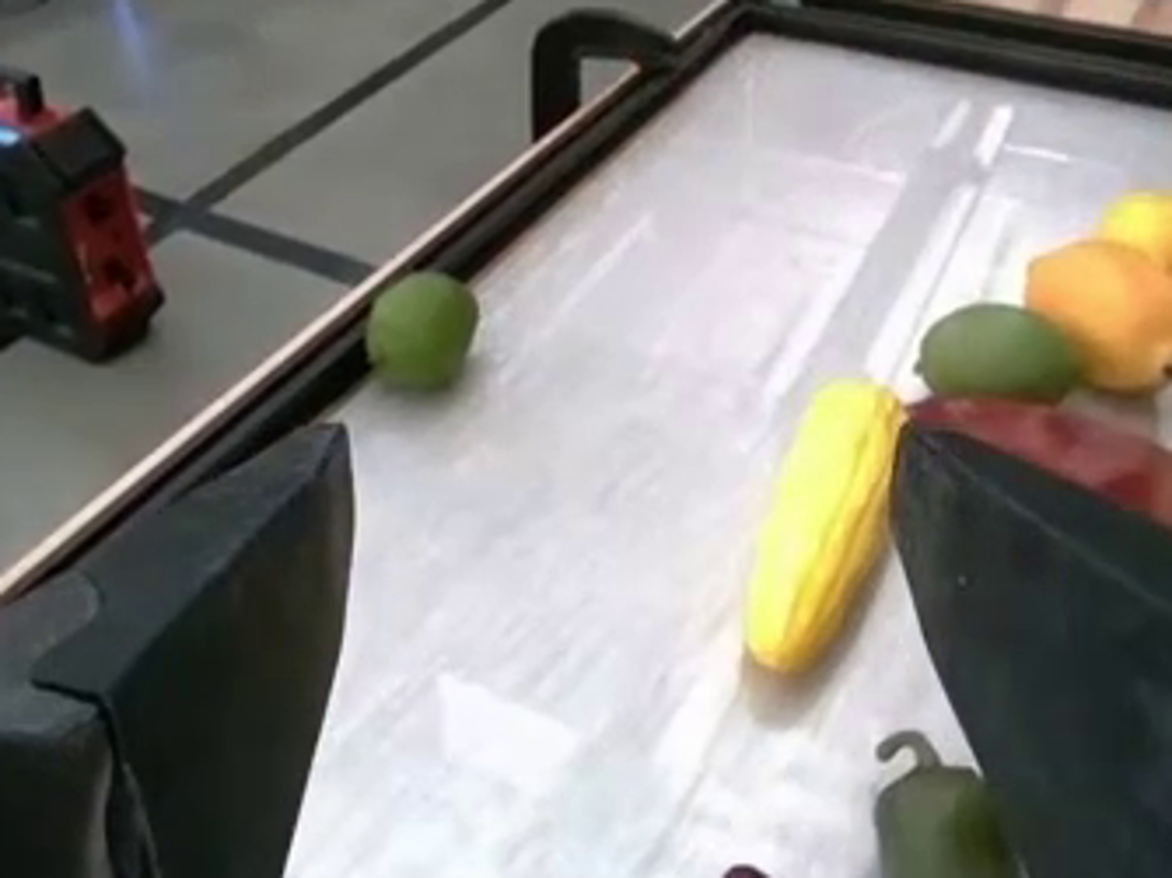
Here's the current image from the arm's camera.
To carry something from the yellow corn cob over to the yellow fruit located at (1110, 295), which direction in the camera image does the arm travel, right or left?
Right

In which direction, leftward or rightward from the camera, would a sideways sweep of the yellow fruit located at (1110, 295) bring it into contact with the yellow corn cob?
Leftward

